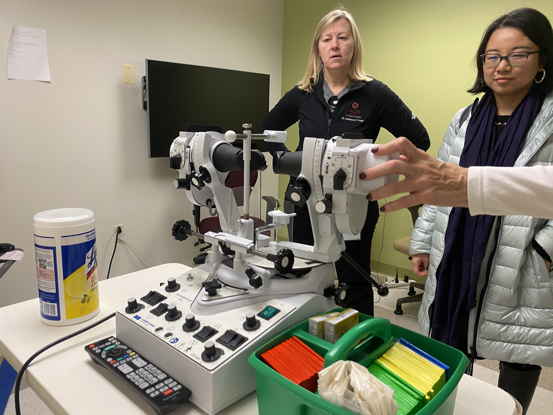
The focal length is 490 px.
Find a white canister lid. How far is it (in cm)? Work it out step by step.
Position in the image: (63, 217)
Endpoints: (32, 219), (93, 214)
Span in pixels = sqrt((93 - 32)**2 + (219 - 214)**2) = 61 px
Physical span ~ 12.4 cm
Distance from the camera = focal length * physical span / span in pixels = 490 * 12.4 / 61 = 99.6 cm
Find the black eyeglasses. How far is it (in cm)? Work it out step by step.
Position in the image: (509, 58)
Endpoints: (482, 60), (539, 52)
Span in pixels = sqrt((539 - 482)**2 + (60 - 52)**2) = 58 px
Physical span ~ 14.9 cm
Distance from the camera = focal length * physical span / span in pixels = 490 * 14.9 / 58 = 125.9 cm
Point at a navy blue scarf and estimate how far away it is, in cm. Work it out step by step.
Position in the image: (475, 227)
Endpoints: (442, 340), (530, 92)
Span in pixels = sqrt((530 - 442)**2 + (340 - 92)**2) = 263 px
Physical span ~ 72.7 cm
Distance from the camera = focal length * physical span / span in pixels = 490 * 72.7 / 263 = 135.4 cm
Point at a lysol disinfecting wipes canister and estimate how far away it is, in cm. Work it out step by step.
Position in the image: (66, 265)
Endpoints: (63, 208), (69, 323)
Span in pixels = sqrt((69 - 63)**2 + (323 - 208)**2) = 115 px
Physical span ~ 23.6 cm
Distance from the camera = focal length * physical span / span in pixels = 490 * 23.6 / 115 = 100.6 cm
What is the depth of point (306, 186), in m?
0.939
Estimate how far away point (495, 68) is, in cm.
128.1
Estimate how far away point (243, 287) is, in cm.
98.1
